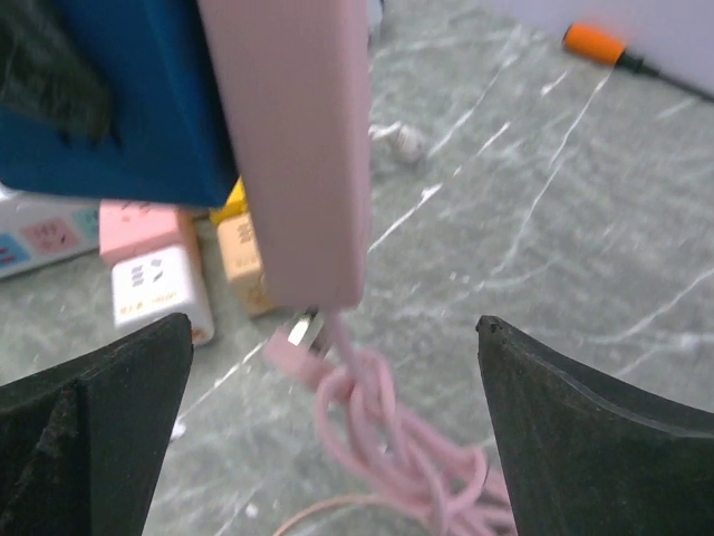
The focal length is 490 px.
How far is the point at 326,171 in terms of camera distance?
0.109m

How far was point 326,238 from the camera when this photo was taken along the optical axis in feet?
0.404

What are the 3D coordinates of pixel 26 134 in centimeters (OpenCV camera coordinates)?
(-7.1, -2.9, 10.2)

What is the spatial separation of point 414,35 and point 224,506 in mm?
537

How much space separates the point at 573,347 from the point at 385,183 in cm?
21.6

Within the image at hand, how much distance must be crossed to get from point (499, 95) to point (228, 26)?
48.4 cm

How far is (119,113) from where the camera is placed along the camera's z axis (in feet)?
0.315

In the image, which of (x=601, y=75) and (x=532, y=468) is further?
(x=601, y=75)

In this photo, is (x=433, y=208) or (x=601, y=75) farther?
(x=601, y=75)

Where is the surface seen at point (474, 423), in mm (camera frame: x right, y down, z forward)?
(81, 107, 334)

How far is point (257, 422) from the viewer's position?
342 millimetres

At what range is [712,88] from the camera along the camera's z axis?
49.1 centimetres

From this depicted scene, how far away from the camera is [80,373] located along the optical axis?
94 mm

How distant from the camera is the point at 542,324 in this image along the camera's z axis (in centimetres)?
37.2

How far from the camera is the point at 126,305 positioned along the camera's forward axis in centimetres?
32.9

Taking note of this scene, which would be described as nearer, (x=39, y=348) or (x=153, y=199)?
(x=153, y=199)

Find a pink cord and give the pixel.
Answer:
(370,436)

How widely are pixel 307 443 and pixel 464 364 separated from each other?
12.7 cm
